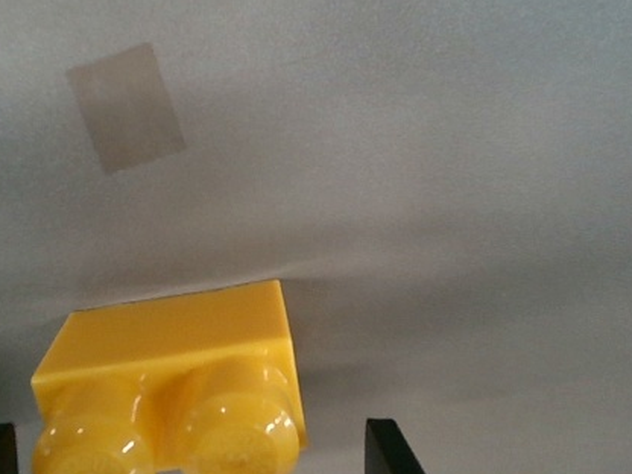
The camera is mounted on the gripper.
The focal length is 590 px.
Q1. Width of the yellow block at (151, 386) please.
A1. Side to side, the width of the yellow block at (151, 386) is about 2.2 inches.

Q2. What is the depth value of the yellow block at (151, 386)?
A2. From the lens, the yellow block at (151, 386) is about 5.4 inches away.

